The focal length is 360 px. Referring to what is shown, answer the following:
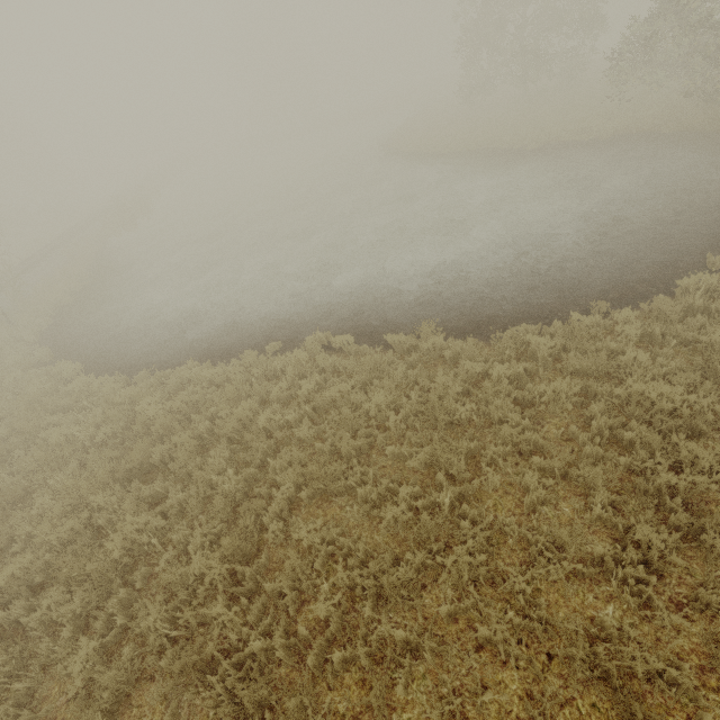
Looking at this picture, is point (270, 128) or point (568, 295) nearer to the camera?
point (568, 295)

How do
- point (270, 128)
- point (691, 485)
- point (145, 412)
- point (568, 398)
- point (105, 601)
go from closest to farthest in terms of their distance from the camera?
point (691, 485)
point (105, 601)
point (568, 398)
point (145, 412)
point (270, 128)

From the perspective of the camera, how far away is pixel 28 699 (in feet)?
15.2

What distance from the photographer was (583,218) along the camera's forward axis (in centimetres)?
1115

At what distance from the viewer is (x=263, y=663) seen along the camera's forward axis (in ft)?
13.9

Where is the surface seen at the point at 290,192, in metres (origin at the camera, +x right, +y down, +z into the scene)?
(-4.79, -11.57, 24.94)

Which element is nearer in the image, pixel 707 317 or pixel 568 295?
pixel 707 317

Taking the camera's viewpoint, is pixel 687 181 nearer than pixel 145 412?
No

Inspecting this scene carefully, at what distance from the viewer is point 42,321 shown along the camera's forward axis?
15672 mm

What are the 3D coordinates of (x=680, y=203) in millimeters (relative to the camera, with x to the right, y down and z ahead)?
(9210, -4516, 10359)

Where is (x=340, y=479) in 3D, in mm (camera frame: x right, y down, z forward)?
(-308, 1876, 5637)

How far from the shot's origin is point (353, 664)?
4090 mm

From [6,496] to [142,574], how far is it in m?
3.77

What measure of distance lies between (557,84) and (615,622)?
32.5 m

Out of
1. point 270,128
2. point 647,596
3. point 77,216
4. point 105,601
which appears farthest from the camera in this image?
point 270,128

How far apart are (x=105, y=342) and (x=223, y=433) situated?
889 cm

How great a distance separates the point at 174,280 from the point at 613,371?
16.9 m

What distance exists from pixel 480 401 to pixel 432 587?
3.02 metres

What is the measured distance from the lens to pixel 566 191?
1309 centimetres

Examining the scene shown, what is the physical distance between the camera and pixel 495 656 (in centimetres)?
384

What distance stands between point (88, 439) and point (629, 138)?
22.5 meters
